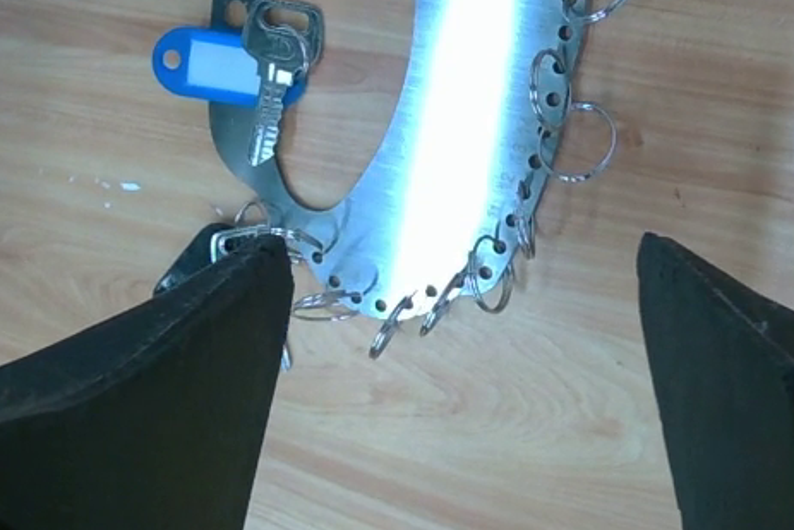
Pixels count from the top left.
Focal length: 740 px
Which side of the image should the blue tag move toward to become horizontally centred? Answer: right
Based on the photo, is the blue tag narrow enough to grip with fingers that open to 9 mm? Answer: no
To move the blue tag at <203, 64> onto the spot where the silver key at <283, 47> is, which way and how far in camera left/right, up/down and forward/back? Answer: right 26 mm, up 5 mm, back 1 mm
